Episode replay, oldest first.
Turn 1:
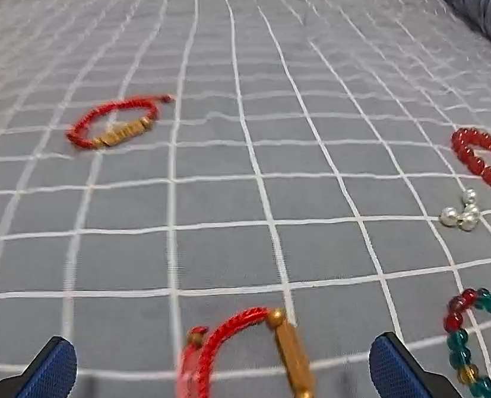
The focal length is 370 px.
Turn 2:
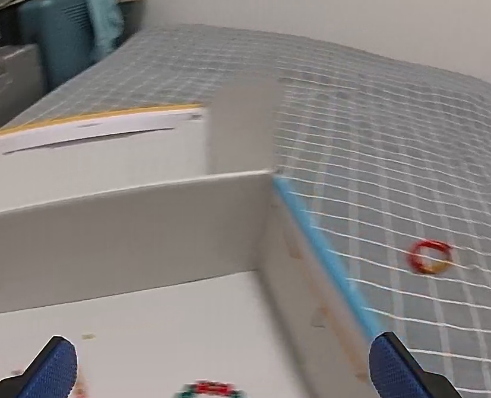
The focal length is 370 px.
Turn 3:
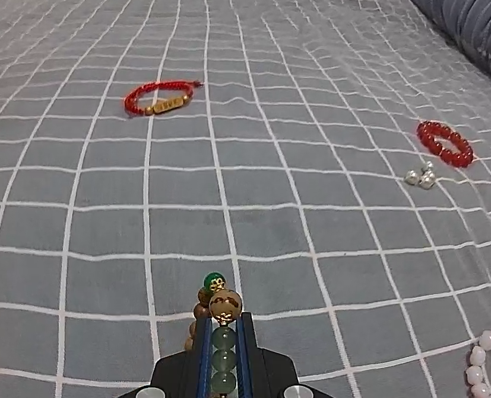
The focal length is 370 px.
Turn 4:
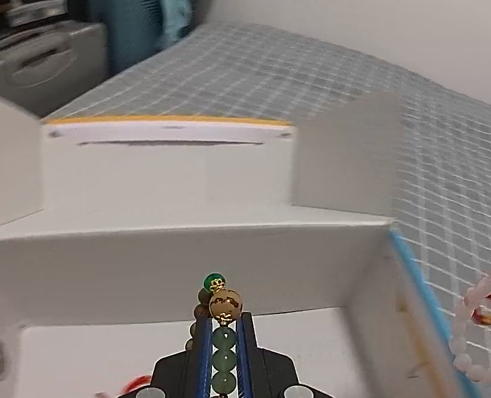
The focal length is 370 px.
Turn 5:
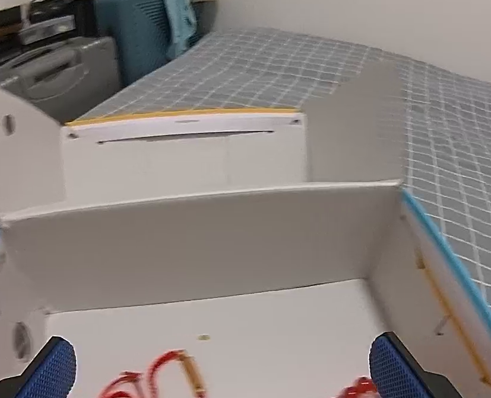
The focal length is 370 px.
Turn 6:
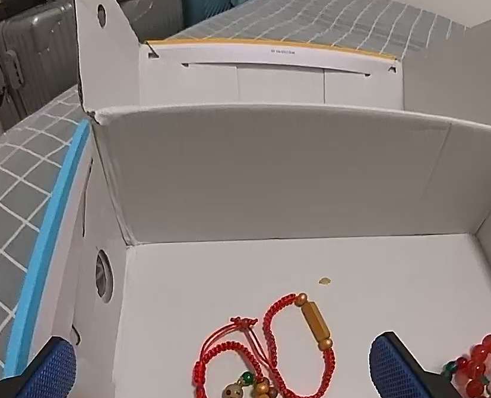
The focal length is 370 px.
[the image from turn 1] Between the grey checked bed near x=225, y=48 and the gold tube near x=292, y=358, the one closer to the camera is the gold tube.
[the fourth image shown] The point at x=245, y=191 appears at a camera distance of 493 millimetres.
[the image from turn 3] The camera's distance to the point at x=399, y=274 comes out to 219 millimetres.
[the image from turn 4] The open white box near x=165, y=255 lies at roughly 261 millimetres from the camera.
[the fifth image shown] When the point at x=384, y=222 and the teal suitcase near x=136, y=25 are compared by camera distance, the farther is the teal suitcase near x=136, y=25.
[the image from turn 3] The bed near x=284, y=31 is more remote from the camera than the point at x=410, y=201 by 287 millimetres.
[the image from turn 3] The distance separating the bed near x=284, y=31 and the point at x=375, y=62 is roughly 156 millimetres.
